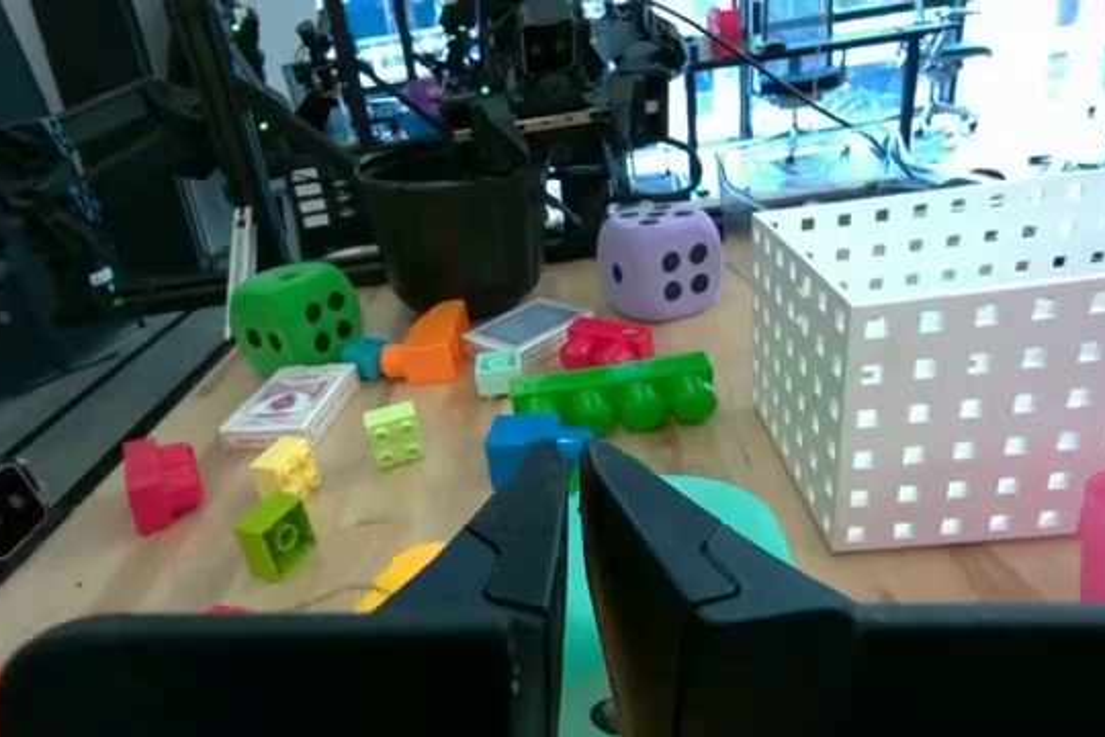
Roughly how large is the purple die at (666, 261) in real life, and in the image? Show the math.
True span ≈ 10.2 cm
Endpoints: (598, 264), (723, 259)
Span in the image = √((723 - 598)² + (264 - 259)²) = 125 px
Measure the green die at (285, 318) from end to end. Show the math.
True span ≈ 10.6 cm
Endpoints: (233, 330), (359, 303)
Span in the image = √((359 - 233)² + (330 - 303)²) = 129 px
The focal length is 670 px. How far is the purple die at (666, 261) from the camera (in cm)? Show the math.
Distance = focal length · true span / span in the image = 670 · 10.2 / 125 = 54.7 cm
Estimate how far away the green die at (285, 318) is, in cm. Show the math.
Distance = focal length · true span / span in the image = 670 · 10.6 / 129 = 55.1 cm
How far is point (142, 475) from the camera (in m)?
0.390
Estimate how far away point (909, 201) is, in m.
0.364
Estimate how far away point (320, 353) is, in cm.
54.5
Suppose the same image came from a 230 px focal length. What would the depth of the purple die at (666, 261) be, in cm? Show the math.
Distance = focal length · true span / span in the image = 230 · 10.2 / 125 = 18.8 cm
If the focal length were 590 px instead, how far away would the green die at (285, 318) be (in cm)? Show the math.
Distance = focal length · true span / span in the image = 590 · 10.6 / 129 = 48.5 cm
